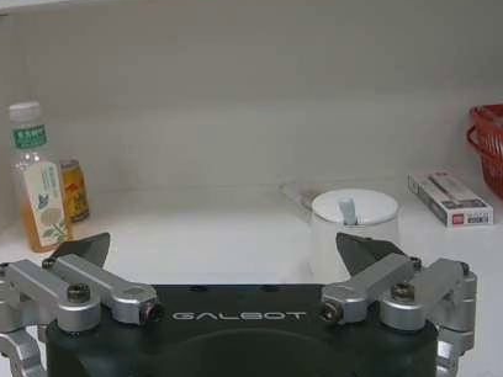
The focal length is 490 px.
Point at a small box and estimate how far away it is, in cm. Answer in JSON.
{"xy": [453, 203], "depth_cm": 62.9}
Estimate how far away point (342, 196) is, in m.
0.512
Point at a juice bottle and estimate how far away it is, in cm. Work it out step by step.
Pixel: (37, 173)
Opposite edges: (16, 180), (59, 172)
Span in pixels = √((59 - 16)² + (180 - 172)²) = 44 px
Physical span ≈ 5.7 cm
Distance from the camera = focal length × physical span / span in pixels = 490 × 5.7 / 44 = 63.5 cm
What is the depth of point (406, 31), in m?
0.734
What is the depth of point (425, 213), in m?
0.658
